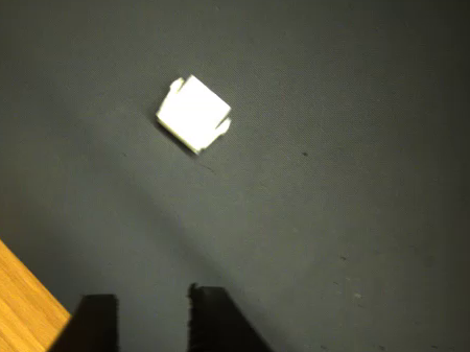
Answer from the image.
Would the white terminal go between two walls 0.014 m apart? No.
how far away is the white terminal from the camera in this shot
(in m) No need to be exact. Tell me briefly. 0.26 m from the camera.
